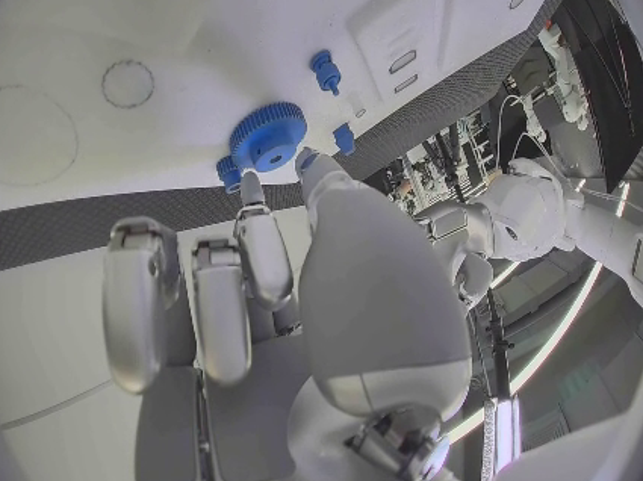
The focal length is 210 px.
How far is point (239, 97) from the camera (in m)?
0.110
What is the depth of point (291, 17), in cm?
7.7
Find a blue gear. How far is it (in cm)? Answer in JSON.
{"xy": [264, 141], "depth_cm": 14.0}
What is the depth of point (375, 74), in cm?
14.0
